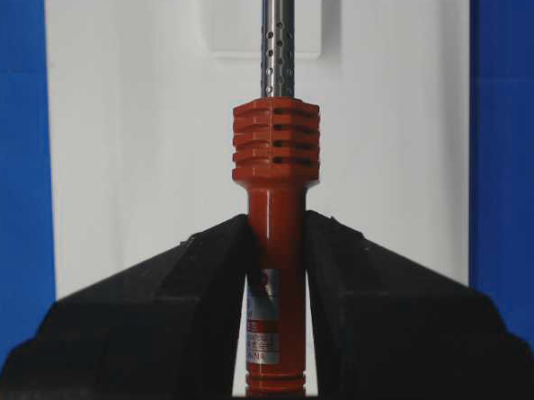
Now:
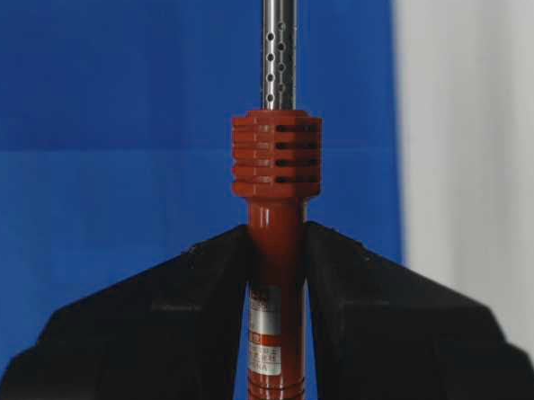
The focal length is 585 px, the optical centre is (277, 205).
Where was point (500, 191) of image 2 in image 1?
[156, 176]
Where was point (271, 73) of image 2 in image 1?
moved
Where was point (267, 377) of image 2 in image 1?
moved
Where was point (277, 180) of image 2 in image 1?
moved
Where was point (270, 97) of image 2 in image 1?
moved
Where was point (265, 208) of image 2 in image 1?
moved
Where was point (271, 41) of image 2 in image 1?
moved
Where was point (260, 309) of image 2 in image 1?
moved
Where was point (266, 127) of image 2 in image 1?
moved
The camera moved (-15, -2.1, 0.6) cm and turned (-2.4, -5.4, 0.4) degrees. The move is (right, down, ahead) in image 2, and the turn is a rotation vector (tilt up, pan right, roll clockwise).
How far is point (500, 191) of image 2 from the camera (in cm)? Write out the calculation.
In image 1: (156, 176)
Lens distortion: small
With the camera's turn undone = (156, 176) rotated by (2.4, 5.4, -0.4) degrees = (212, 153)
Shift in x = 212 - 500 = -288 px
Pixels from centre = 212 - 277 = -65 px
Depth = (focal length × move right - pixels from centre × move ahead) / shift = (585 × (-15) - (-65) × 0.6) / (-288) = (-8775 - (-39)) / (-288) = -8736 / (-288) = 30.3 cm
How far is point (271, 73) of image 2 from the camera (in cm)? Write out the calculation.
In image 1: it moved, so can't triangulate
Depth ≈ 15.6 cm
